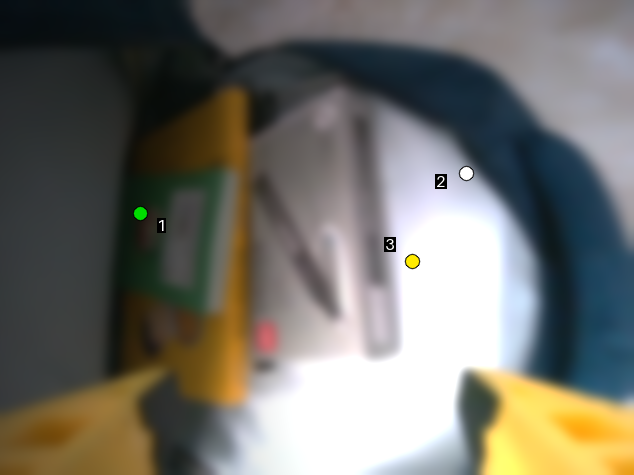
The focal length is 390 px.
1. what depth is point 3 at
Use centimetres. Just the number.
24.1
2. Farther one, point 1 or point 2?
point 1
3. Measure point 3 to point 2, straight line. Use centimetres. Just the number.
6.1
